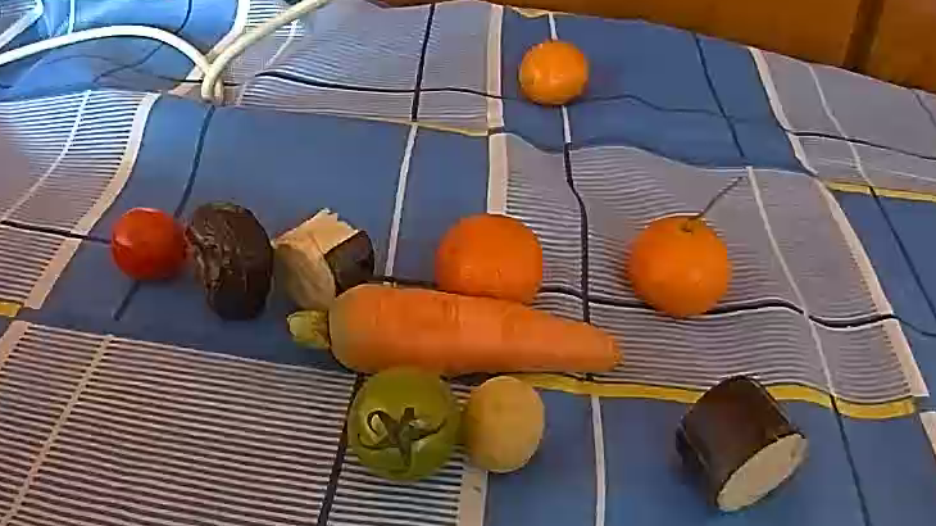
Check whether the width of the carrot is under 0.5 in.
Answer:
No.
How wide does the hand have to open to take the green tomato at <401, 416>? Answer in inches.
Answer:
1.2 in.
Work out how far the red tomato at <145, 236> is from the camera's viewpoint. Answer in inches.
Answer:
11.1 in.
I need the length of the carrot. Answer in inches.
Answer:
4.2 in.
